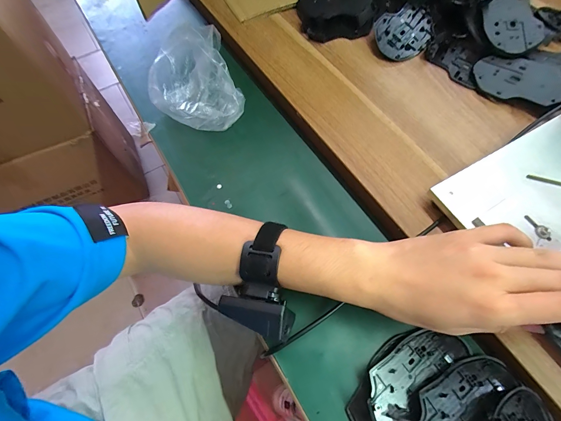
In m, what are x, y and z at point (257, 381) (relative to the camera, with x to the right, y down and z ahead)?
(-0.072, 0.542, 0.934)

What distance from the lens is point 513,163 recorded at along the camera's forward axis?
32.0cm

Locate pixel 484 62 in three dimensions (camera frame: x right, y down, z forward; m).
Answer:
(0.285, -0.206, 0.409)

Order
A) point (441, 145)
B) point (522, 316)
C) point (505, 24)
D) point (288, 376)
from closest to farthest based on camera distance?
point (522, 316)
point (288, 376)
point (441, 145)
point (505, 24)

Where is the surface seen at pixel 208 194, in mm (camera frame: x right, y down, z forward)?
(-90, -21, 368)

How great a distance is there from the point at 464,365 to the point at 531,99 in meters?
0.343

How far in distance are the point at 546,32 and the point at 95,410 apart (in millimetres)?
795

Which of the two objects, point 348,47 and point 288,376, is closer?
point 288,376

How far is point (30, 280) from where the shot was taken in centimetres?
21.8

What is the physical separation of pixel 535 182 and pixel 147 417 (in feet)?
1.767

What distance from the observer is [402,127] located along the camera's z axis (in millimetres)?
378

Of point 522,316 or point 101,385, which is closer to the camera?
point 522,316

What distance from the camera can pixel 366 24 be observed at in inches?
17.57

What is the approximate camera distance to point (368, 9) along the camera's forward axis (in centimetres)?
44.6

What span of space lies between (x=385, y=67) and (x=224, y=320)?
447 mm

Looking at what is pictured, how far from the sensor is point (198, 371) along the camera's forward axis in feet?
1.397

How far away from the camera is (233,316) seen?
10.97 inches

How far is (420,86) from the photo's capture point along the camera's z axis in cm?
40.7

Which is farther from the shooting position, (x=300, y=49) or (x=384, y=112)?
(x=300, y=49)

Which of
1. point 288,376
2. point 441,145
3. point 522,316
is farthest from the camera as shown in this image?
point 441,145

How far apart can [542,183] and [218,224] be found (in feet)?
1.123

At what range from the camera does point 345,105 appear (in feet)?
1.276

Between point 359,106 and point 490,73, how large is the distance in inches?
7.42
